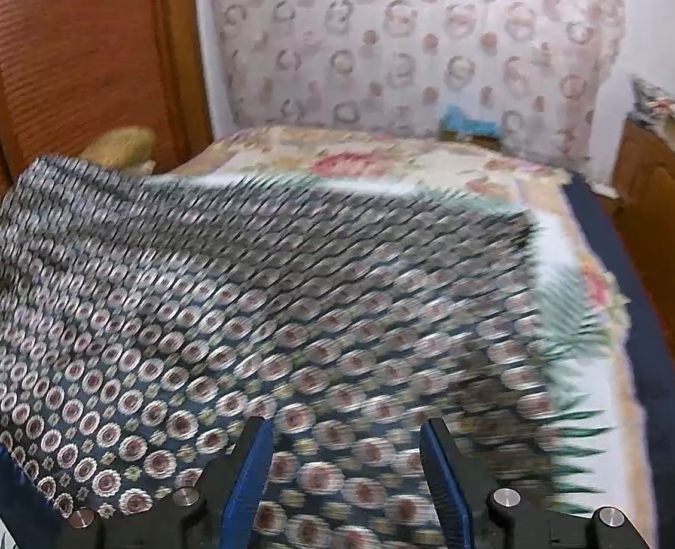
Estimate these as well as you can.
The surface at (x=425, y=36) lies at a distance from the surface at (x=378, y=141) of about 81 centimeters.
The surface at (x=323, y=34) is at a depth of 172 centimeters.
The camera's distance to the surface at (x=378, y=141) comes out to 138 centimeters.
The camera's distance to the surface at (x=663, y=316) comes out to 105 centimeters.
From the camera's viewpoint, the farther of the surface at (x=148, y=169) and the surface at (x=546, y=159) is the surface at (x=546, y=159).
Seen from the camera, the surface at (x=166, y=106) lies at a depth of 117 centimeters.
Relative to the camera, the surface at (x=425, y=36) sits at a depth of 159 centimeters.
